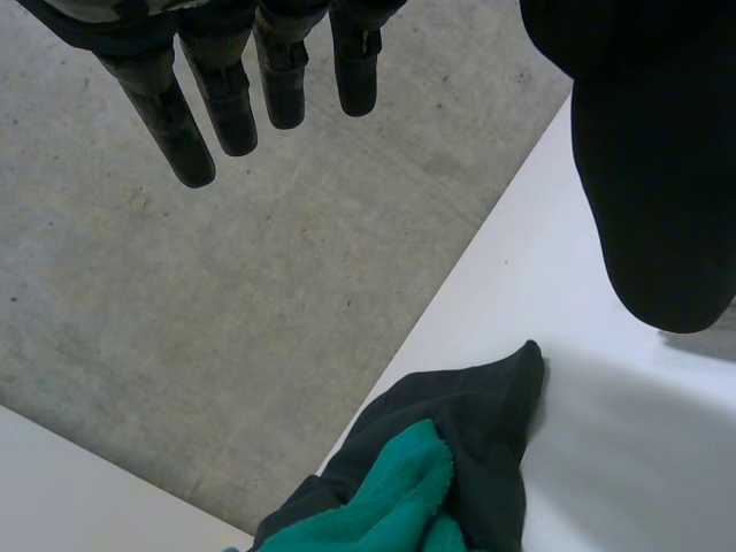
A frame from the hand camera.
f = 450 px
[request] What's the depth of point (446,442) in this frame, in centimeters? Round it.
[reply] approx. 30 centimeters
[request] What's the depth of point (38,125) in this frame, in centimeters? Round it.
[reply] approx. 57 centimeters
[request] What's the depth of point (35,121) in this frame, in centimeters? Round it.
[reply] approx. 56 centimeters
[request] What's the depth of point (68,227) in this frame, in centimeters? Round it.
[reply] approx. 58 centimeters
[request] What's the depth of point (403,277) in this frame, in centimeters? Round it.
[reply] approx. 66 centimeters
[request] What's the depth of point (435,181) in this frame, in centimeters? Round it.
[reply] approx. 66 centimeters
